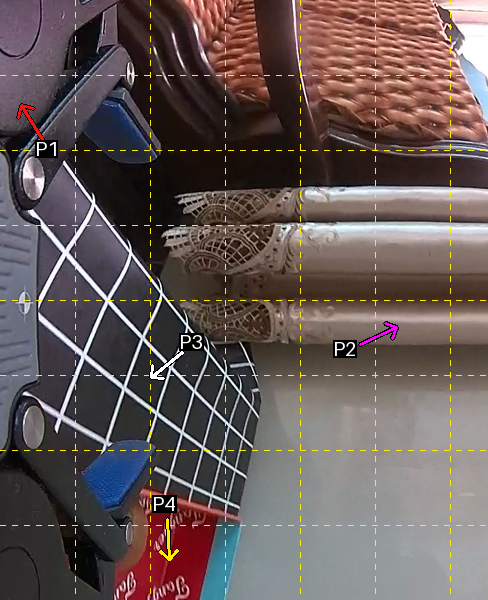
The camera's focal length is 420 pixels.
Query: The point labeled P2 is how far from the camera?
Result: 49.8 centimetres
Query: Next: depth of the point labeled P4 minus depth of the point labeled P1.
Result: 24.6 centimetres
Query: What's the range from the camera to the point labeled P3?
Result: 29.6 centimetres
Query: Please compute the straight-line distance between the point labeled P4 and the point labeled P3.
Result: 15.9 centimetres
